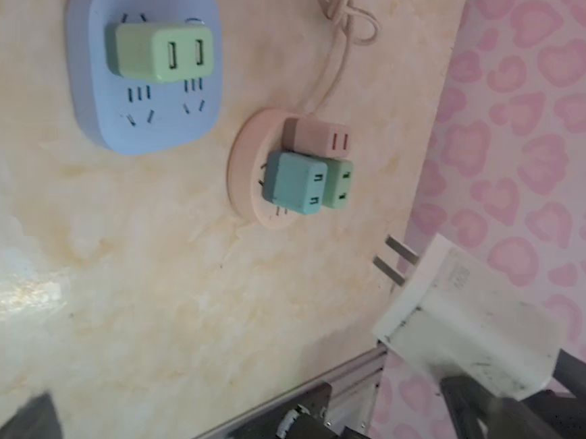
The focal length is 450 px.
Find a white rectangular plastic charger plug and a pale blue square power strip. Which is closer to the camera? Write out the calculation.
White rectangular plastic charger plug: at (466, 322), depth ≈ 16.8 cm
Pale blue square power strip: at (101, 97), depth ≈ 25.4 cm
Comparison: 16.8 < 25.4
Closer to the camera: white rectangular plastic charger plug
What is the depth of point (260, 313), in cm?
47.7
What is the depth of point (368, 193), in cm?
61.6
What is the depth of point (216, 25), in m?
0.31
